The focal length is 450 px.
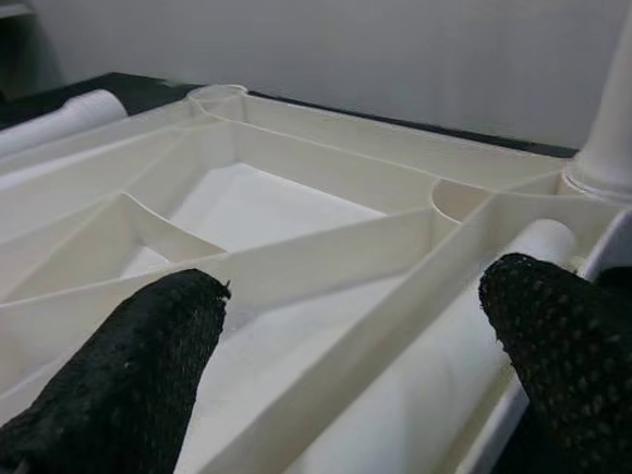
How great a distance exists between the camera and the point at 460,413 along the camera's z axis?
12.6cm

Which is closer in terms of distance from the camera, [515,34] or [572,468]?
[572,468]

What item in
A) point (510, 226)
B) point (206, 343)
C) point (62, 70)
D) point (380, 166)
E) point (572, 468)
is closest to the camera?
point (572, 468)

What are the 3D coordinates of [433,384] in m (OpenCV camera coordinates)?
(0.034, 0.043, 0.128)

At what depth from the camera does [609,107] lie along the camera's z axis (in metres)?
0.205

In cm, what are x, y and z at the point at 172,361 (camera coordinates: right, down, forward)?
(-2.3, 2.0, 7.1)

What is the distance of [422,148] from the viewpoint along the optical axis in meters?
0.284

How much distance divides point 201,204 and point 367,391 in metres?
0.196

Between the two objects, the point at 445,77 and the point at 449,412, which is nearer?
the point at 449,412

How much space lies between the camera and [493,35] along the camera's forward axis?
36.6 centimetres

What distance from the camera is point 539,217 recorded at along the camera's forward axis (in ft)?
0.667

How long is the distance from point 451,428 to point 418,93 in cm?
36.2

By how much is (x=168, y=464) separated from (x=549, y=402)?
64 millimetres

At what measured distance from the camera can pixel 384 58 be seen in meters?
0.428

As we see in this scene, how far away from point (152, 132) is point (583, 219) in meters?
0.311

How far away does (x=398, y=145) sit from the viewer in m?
0.295

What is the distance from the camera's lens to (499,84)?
15.01 inches
